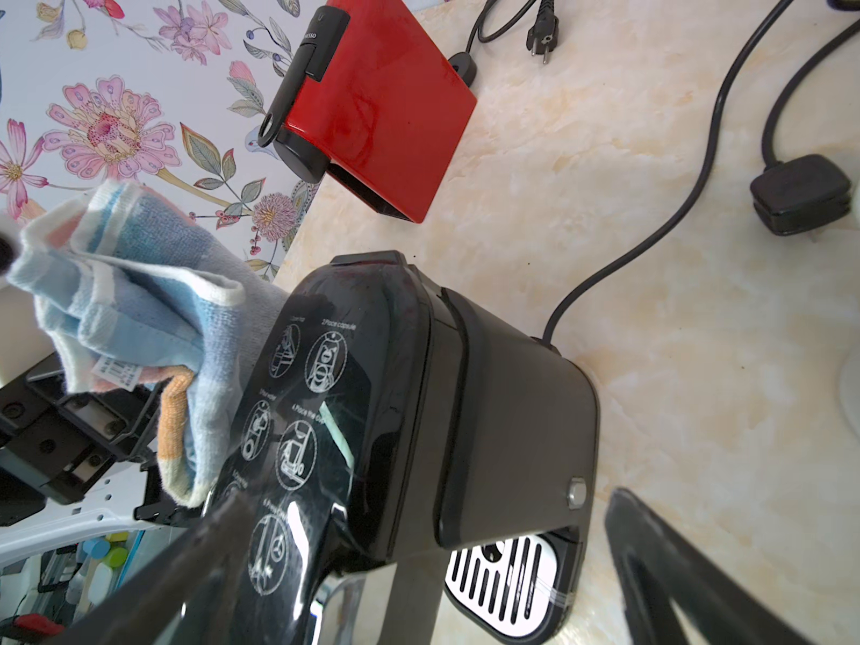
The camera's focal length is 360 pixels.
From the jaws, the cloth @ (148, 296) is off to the left as seen in the photo.
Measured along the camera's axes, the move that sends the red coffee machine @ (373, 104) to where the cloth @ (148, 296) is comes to 5.4 cm to the left, 21.1 cm down and 25.8 cm back.
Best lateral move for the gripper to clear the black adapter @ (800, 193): left.
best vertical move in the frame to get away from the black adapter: down
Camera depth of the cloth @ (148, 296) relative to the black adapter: closer.
